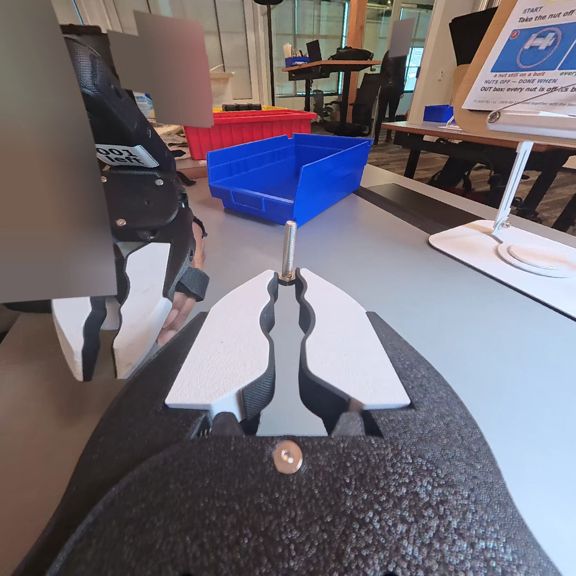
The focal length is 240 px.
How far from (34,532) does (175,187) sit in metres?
0.226

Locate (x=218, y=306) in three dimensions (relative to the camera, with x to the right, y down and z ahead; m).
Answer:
(-0.028, 0.008, 0.098)

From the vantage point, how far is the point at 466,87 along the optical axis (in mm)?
306

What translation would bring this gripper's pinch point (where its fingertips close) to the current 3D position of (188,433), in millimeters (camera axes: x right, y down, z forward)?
(-23, 43, -87)

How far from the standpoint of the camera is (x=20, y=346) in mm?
235

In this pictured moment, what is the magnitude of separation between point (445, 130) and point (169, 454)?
2.159 metres

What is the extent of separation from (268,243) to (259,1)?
15.422 ft

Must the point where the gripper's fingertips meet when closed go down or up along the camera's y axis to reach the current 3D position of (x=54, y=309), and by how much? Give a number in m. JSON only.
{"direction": "down", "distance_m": 0.022}

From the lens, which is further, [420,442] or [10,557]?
[10,557]

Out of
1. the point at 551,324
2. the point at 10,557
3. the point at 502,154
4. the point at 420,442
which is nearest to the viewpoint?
the point at 420,442

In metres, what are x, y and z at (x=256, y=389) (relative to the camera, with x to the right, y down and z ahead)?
(-0.009, 0.029, 0.069)

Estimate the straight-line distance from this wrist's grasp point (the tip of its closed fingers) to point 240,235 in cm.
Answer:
28.3

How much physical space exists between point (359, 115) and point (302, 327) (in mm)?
3987

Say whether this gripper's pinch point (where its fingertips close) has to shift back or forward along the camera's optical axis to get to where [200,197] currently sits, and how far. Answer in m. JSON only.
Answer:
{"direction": "forward", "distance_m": 0.415}

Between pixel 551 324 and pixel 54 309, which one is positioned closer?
pixel 54 309

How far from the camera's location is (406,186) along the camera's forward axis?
59.2 cm

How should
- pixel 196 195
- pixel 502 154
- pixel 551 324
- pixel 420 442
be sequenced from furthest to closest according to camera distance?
pixel 502 154, pixel 196 195, pixel 551 324, pixel 420 442

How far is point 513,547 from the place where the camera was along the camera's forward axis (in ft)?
0.136

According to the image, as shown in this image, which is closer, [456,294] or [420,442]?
[420,442]

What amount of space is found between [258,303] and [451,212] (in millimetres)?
509

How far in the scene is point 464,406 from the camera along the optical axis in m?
0.063

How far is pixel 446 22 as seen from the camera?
3592 mm

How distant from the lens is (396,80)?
404.4cm

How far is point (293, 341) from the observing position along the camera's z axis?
0.233 m

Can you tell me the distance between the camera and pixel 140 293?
0.159 metres

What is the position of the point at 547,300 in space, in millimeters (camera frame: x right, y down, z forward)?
(284, 13, 264)

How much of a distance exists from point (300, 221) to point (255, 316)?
348mm
